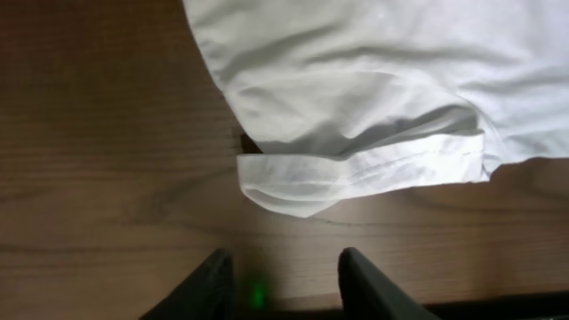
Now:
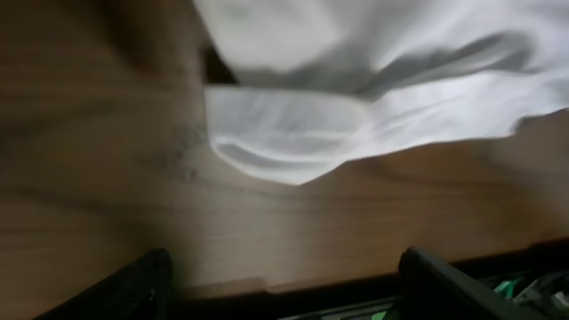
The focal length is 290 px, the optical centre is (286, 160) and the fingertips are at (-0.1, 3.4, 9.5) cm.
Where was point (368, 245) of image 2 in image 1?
[429, 269]
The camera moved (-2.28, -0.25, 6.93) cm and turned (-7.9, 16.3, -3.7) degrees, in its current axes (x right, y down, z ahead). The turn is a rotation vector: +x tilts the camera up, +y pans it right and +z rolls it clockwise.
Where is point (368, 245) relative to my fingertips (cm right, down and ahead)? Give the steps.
In image 1: (429, 269)
Lens distortion: small
Without the rotation = (429, 269) rotated by (7.9, -16.3, 3.7) degrees = (328, 223)
Disparity in x = 328 - 368 = -40 px
Pixels from centre = 328 - 286 = 42 px
Depth = (focal length · move right - pixels from centre · move ahead) / disparity = (290 · (-2.28) - 42 · 6.93) / (-40) = (-661.2 - 291.06) / (-40) = -952.26 / (-40) = 23.8 cm
Right of the camera = (x - centre x) · depth / focal length = (368 - 286) · 23.8 / 290 = 6.7 cm
Down from the camera = (y - centre y) · depth / focal length = (245 - 160) · 23.8 / 290 = 7.0 cm
From the fingertips = (right, down, depth) - fingertips = (6.7, 7.0, 23.8) - (-0.1, 3.4, 9.5) = (6.8, 3.6, 14.3) cm
Is that point where the fingertips would close? no
